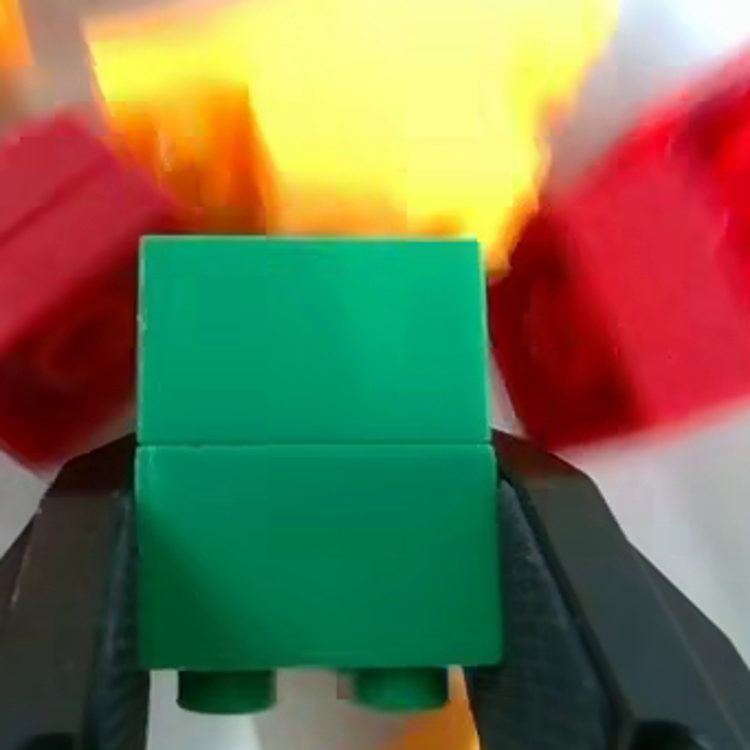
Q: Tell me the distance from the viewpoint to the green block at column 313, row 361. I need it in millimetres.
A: 80 millimetres
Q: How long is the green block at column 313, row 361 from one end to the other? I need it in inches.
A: 1.3 inches
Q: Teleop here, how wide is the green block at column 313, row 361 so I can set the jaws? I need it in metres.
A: 0.020 metres
